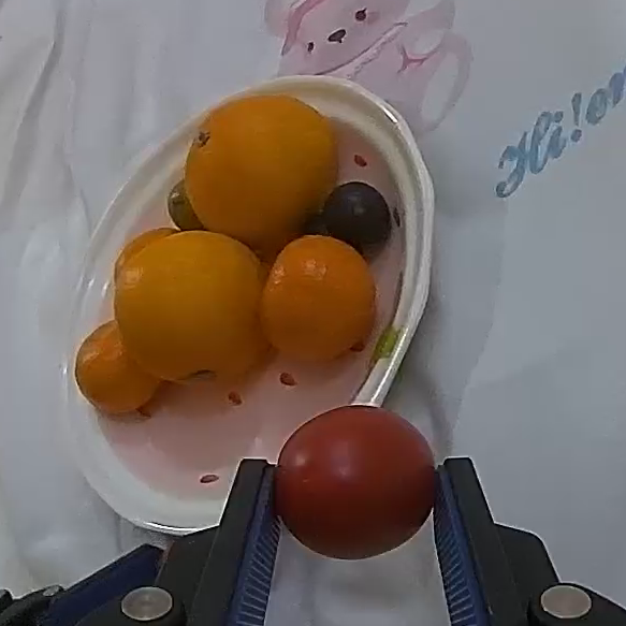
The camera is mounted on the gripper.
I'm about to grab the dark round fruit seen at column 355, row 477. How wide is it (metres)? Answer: I'd estimate 0.029 m.
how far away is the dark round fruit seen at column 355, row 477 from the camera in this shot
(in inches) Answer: 4.4 in, roughly.
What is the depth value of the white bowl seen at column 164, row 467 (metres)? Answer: 0.262 m or so.
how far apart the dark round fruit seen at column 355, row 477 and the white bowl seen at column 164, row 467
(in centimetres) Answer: Roughly 17.3 cm in a straight line.
